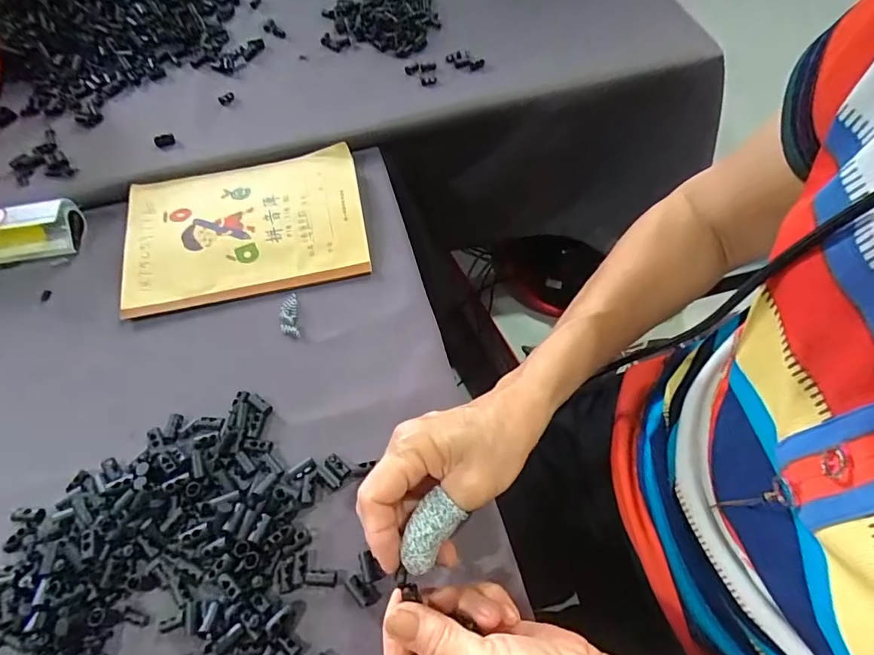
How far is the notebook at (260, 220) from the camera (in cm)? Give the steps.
Edges: (123, 256), (362, 207)
True span: about 21.4 cm
Span in the image = sqrt((362 - 123)^2 + (256 - 207)^2) = 244 px
Focal length: about 490 px
Depth = focal length * true span / span in the image = 490 * 21.4 / 244 = 43.0 cm
